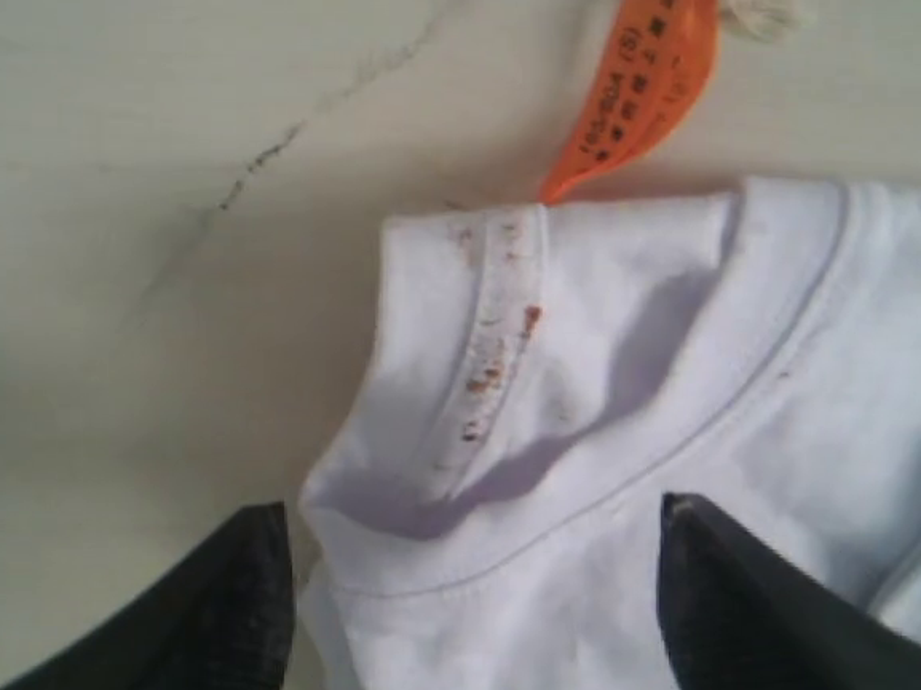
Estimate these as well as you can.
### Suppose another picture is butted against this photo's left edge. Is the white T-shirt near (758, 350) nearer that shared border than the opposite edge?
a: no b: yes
a: no

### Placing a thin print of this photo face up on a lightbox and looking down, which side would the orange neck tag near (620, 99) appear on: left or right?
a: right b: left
a: right

